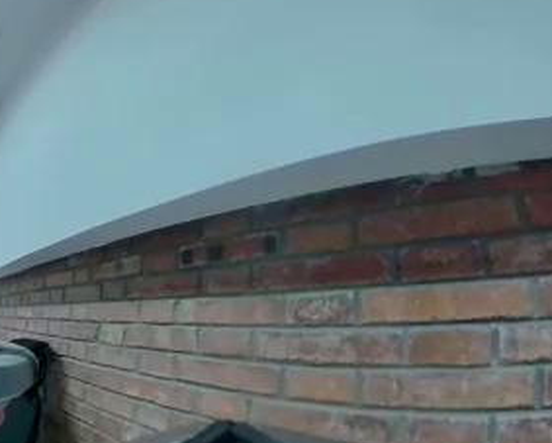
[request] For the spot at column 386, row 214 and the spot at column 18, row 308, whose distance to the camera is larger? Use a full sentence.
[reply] Out of the spot at column 386, row 214 and the spot at column 18, row 308, the one further from the camera is the spot at column 18, row 308.
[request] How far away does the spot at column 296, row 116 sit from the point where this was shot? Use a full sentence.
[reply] The distance between the camera and the spot at column 296, row 116 comes out to 38.1 centimeters.
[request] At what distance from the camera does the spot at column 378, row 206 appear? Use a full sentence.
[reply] The spot at column 378, row 206 is at a depth of 44.1 centimeters.
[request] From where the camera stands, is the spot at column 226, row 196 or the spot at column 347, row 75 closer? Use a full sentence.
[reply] Of the spot at column 347, row 75 and the spot at column 226, row 196, the one nearer the lens is the spot at column 347, row 75.
